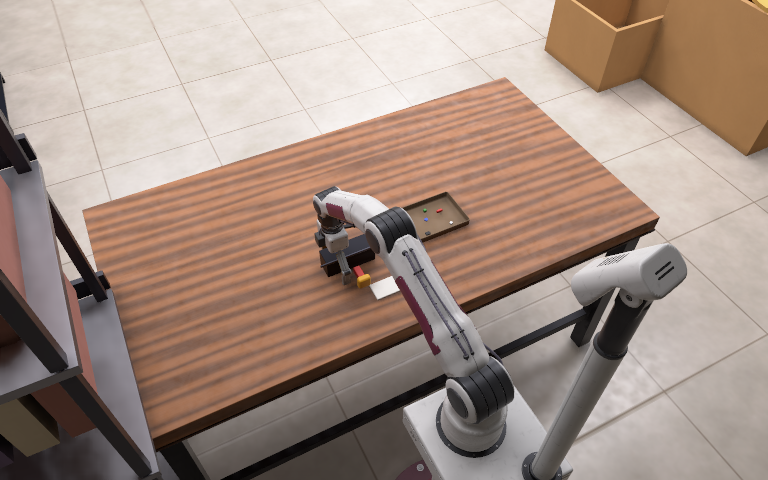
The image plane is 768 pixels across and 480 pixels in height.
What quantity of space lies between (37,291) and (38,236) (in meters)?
0.148

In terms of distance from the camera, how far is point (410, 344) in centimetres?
260.1

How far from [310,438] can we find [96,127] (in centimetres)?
246.1

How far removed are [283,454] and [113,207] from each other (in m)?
1.013

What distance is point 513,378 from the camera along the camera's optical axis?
2.495 meters

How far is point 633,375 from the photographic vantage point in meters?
2.505

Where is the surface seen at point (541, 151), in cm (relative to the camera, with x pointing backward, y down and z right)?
(-221.4, -32.4, 57.7)

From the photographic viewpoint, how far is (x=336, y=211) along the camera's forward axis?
1.522m

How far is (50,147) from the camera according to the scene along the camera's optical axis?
344.9cm

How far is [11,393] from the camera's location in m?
1.018

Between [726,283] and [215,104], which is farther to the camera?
[215,104]

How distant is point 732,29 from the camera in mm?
3209

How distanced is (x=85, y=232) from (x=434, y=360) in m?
1.853

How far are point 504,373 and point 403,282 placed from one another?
0.941ft

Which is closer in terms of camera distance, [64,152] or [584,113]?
[64,152]

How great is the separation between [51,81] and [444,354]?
3661 millimetres

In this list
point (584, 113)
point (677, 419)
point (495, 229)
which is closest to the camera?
point (495, 229)

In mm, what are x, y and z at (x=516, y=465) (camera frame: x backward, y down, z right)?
(-1377, 514, 302)

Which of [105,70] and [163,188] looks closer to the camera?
[163,188]

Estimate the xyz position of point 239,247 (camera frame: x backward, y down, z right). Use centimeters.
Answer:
(-191.1, 2.4, -45.7)

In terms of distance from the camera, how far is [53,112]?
3.661 meters

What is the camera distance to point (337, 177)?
83.57 inches

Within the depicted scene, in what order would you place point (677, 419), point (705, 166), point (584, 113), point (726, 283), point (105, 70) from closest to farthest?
point (677, 419) → point (726, 283) → point (705, 166) → point (584, 113) → point (105, 70)
